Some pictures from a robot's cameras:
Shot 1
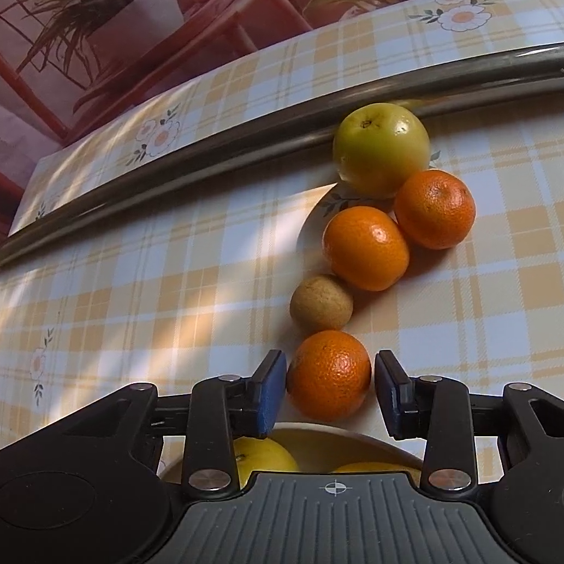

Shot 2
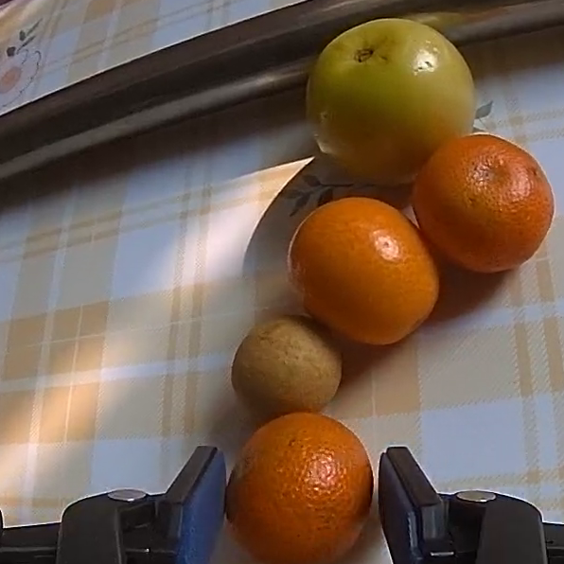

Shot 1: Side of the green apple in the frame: right.
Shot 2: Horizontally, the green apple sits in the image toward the right.
